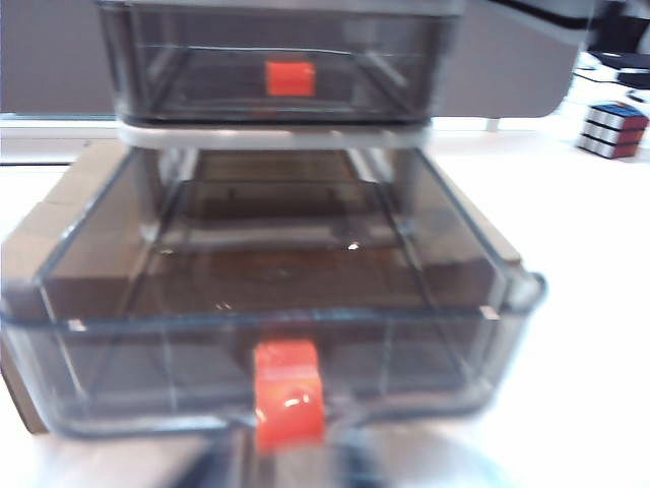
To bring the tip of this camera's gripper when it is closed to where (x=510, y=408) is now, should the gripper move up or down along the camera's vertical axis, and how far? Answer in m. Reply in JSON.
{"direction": "down", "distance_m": 0.053}

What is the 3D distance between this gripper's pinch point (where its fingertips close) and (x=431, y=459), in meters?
0.16

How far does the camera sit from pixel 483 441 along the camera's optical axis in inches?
9.39

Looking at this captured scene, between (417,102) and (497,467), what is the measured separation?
6.96 inches

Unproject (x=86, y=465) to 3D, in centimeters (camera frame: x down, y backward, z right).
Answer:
(10.3, -21.7, -11.6)

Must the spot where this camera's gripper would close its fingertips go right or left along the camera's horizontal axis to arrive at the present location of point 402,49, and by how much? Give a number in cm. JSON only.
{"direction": "right", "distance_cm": 3.4}

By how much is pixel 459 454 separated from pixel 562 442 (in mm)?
56

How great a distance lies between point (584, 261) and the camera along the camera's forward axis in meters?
0.40

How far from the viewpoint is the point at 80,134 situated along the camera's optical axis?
2.074ft

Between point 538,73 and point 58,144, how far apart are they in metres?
0.66

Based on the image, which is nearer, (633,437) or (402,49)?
(402,49)

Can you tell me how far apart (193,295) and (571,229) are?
0.39m

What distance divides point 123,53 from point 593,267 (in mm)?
386

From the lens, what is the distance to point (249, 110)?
0.17 m

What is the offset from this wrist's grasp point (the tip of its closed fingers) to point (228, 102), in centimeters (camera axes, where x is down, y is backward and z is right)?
(-9.0, -7.3, -2.9)

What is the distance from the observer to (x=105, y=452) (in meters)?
0.22

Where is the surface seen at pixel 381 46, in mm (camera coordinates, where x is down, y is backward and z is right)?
(-71, -165, 17)

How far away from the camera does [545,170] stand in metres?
0.60

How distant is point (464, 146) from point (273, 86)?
54.9 centimetres

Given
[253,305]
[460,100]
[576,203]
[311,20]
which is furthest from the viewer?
[460,100]

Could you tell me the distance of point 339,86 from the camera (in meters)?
0.17

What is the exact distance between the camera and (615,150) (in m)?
0.63

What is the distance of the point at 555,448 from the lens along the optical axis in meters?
0.24

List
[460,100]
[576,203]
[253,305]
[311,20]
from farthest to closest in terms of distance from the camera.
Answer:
[460,100]
[576,203]
[253,305]
[311,20]

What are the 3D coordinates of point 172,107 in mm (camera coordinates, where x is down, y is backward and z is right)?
(-50, -166, -58)

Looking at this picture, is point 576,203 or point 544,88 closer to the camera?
point 576,203

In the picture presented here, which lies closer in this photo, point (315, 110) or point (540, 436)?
point (315, 110)
